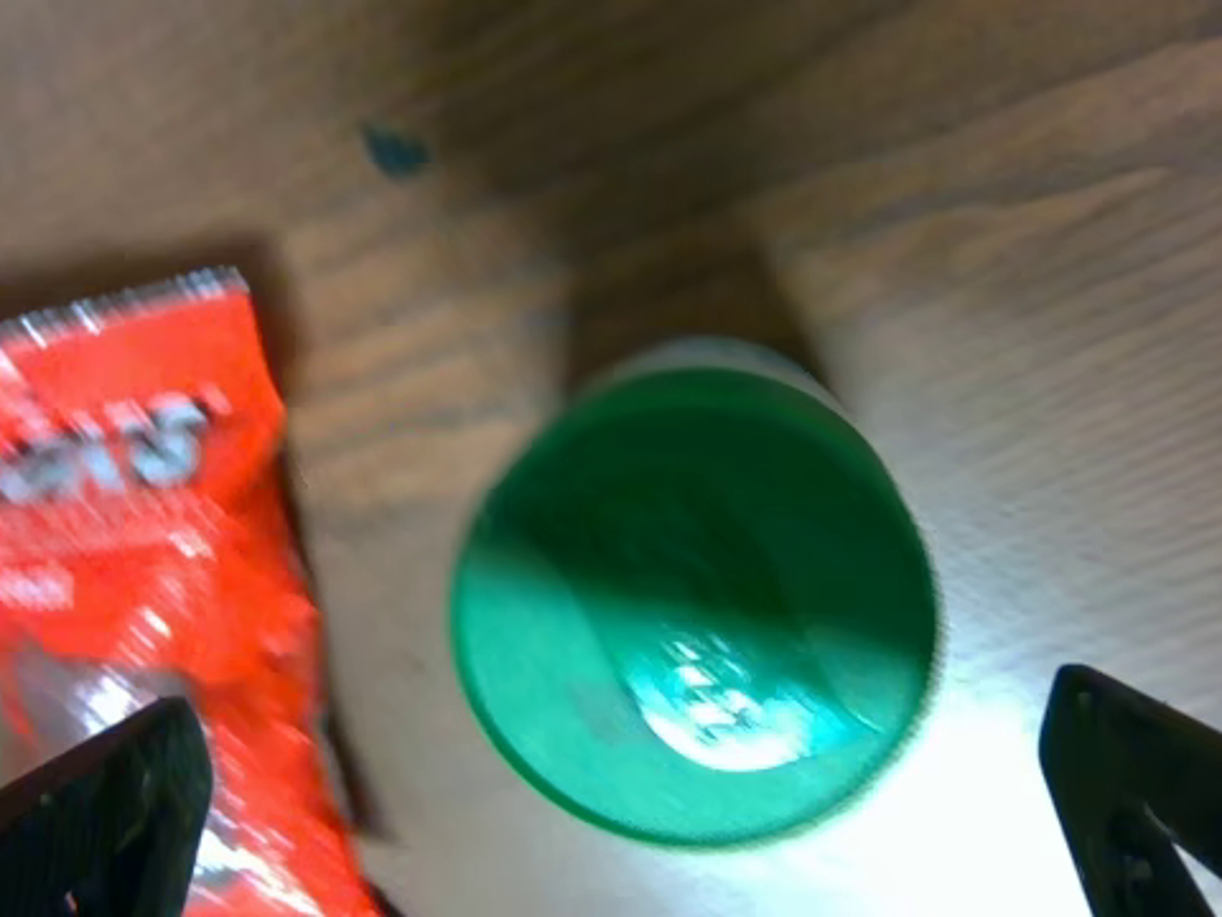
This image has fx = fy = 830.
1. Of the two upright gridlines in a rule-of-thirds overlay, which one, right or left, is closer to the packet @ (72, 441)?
left
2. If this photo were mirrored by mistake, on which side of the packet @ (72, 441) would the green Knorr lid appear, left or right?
left
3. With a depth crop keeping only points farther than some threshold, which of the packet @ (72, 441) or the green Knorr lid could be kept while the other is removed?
the packet
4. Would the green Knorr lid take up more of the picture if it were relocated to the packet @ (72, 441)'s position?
no
